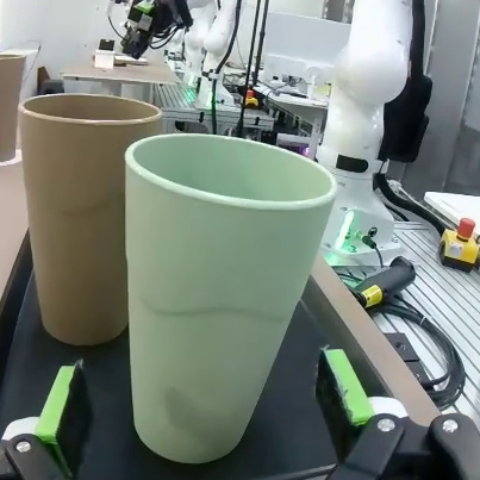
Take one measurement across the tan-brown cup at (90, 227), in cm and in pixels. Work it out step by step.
True size ≈ 16.4 cm
Opposite edges: (90, 95), (90, 344)
Apparent size = 344 - 95 = 249 px
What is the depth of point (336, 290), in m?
0.382
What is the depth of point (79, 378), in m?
0.126
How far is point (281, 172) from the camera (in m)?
0.191
